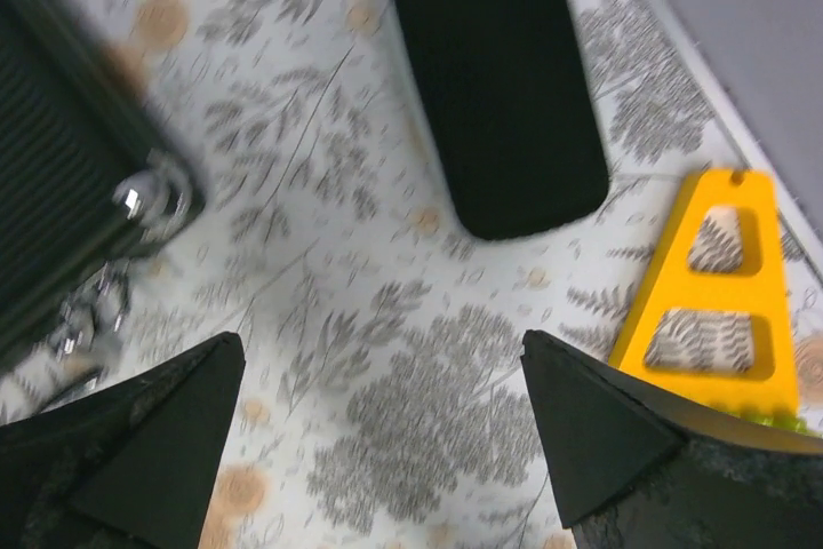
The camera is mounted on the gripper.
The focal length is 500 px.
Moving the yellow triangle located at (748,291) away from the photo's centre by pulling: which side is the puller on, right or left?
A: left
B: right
B
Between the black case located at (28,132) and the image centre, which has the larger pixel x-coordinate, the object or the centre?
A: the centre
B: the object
A
